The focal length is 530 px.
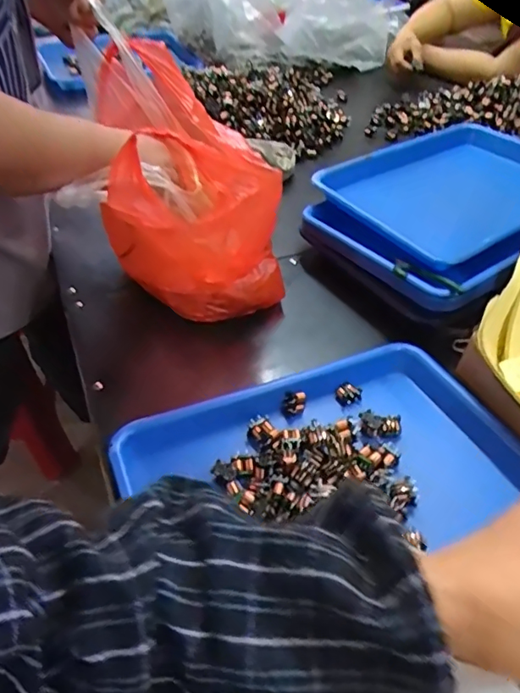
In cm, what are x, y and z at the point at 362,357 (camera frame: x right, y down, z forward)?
(10.6, 1.1, 55.1)

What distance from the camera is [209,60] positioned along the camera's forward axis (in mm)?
1250

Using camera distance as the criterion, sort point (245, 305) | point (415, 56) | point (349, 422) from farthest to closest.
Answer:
point (415, 56), point (245, 305), point (349, 422)

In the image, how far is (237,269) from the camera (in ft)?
1.858

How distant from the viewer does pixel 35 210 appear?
1.945 feet

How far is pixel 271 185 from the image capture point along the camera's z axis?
51.6 cm

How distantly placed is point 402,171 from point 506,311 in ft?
1.213

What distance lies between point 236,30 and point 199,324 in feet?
2.724

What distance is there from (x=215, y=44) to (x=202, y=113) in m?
0.732

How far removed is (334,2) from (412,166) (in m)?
0.546

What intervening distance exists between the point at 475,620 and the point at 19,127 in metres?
0.458

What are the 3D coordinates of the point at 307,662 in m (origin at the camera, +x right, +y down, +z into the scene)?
(0.018, 0.121, 0.204)

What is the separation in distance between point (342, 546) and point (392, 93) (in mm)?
1154

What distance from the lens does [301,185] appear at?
89.2cm

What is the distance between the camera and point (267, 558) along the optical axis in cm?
22.2

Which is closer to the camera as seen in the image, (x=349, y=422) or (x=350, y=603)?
(x=350, y=603)

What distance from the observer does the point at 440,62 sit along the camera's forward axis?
1187 mm

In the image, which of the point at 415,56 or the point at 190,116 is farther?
the point at 415,56

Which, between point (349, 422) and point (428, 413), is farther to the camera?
point (428, 413)

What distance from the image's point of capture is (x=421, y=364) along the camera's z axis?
0.557 m

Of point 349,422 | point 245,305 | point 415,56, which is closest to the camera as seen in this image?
point 349,422

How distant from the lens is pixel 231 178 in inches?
18.60

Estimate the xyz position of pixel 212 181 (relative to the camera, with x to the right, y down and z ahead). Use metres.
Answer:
(-0.041, -0.145, 0.470)
